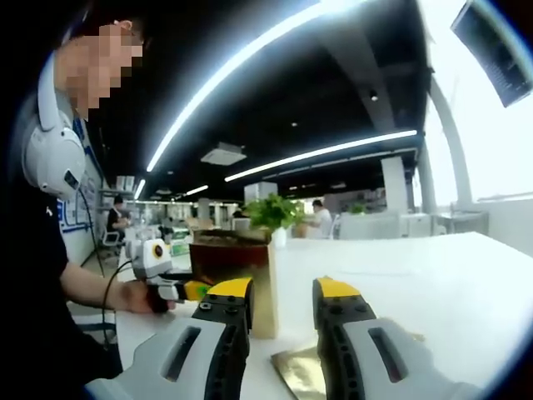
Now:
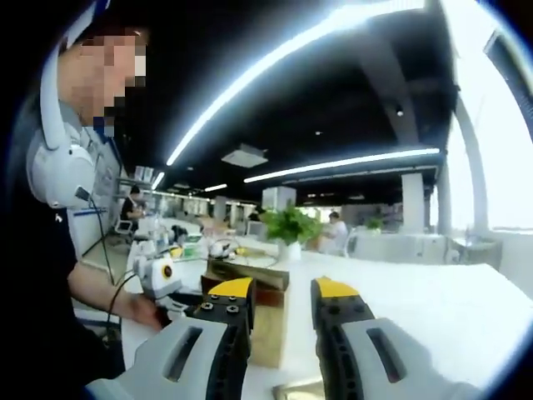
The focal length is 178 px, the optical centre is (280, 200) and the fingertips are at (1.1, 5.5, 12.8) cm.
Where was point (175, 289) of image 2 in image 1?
[166, 270]
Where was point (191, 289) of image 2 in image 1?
[181, 269]
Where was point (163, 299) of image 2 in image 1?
[154, 278]
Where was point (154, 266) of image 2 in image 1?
[145, 245]
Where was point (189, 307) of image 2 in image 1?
[179, 281]
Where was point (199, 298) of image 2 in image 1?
[189, 275]
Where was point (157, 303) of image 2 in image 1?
[148, 282]
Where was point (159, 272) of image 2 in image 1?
[150, 252]
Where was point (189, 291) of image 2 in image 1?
[180, 271]
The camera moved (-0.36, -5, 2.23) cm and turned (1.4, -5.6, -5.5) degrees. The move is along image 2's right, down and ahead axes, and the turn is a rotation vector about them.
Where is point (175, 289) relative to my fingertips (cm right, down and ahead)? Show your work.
In image 1: (166, 270)
Lens distortion: too large to triangulate
Depth ≈ 25.5 cm
Right of the camera ≈ -19.5 cm
Down from the camera ≈ 16.5 cm
From the fingertips = (right, down, depth) - fingertips = (-19.5, 16.5, 25.5) - (1.1, 5.5, 12.8) = (-20.6, 11.0, 12.7) cm
Would closing now pinch that exact spot? no
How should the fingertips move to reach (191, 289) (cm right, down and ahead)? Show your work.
In image 1: (181, 269)
Lens distortion: too large to triangulate
Depth ≈ 28.2 cm
Right of the camera ≈ -17.4 cm
Down from the camera ≈ 17.4 cm
From the fingertips = (right, down, depth) - fingertips = (-17.4, 17.4, 28.2) - (1.1, 5.5, 12.8) = (-18.5, 11.9, 15.4) cm
Would closing now pinch that exact spot? no
